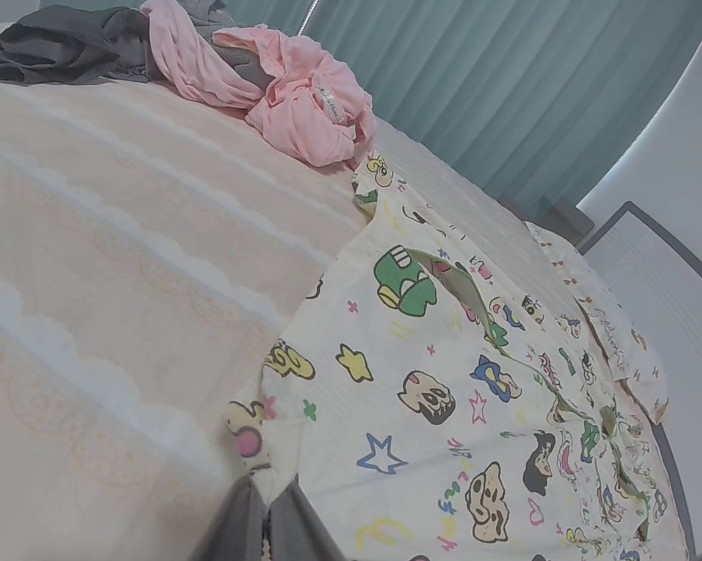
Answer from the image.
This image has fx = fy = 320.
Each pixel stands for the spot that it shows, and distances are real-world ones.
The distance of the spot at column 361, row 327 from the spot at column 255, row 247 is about 0.081 m.
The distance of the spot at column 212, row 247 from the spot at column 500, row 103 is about 1.699 m.
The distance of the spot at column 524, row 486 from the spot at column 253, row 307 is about 0.192 m.
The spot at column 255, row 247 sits 0.188 m from the camera.
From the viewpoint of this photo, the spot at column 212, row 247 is 0.164 m away.
